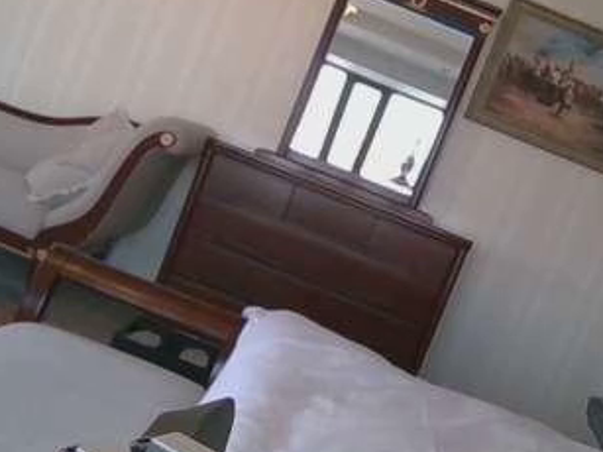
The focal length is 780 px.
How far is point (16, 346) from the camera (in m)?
1.438
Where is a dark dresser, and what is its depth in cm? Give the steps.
Pixel: (274, 234)
Edges: (186, 207), (446, 302)
Apparent span = √((446 − 186)² + (302 − 207)²) = 277 px
Physical span ≈ 112.9 cm
Distance = focal length × physical span ÷ apparent span = 780 × 112.9 ÷ 277 = 317.9 cm
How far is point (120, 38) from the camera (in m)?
3.551
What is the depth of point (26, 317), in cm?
163.2
